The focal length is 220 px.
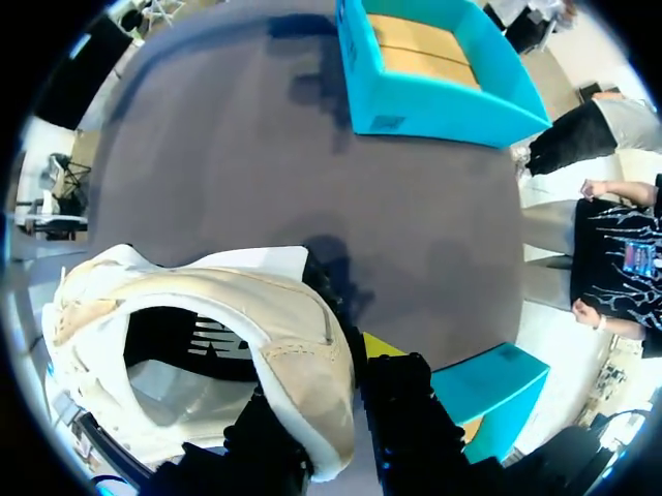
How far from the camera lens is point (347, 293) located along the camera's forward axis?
303 millimetres

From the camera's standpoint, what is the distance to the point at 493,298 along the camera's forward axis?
337mm

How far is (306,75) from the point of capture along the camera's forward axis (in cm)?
26.8

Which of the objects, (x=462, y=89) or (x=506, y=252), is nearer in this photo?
(x=462, y=89)

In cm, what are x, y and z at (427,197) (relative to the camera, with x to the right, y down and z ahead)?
(12.4, -8.5, 30.6)

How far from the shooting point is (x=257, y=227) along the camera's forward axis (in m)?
0.282

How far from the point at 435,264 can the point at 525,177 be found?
0.312 metres

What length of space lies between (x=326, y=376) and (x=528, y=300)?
0.506 metres

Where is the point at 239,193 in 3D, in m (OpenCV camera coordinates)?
(-0.151, -0.086, 0.275)

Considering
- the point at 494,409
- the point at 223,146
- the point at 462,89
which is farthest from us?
the point at 494,409

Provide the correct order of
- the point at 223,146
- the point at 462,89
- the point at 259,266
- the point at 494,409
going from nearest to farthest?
the point at 259,266
the point at 462,89
the point at 223,146
the point at 494,409

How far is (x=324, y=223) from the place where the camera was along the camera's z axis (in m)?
0.292

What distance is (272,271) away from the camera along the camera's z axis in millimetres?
104

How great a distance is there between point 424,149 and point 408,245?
0.514 ft

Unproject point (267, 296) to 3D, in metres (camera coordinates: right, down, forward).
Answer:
(-0.030, 0.016, 0.078)

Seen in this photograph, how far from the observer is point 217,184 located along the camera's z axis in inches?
10.60

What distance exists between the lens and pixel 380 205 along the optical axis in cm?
29.9

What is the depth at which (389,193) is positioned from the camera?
29.9 cm

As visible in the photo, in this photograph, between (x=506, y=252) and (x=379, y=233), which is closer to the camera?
(x=379, y=233)

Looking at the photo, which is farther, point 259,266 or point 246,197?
point 246,197

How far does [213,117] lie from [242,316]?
1.189 feet

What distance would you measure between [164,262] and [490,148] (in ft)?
2.022

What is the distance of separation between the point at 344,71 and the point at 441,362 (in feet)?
1.756
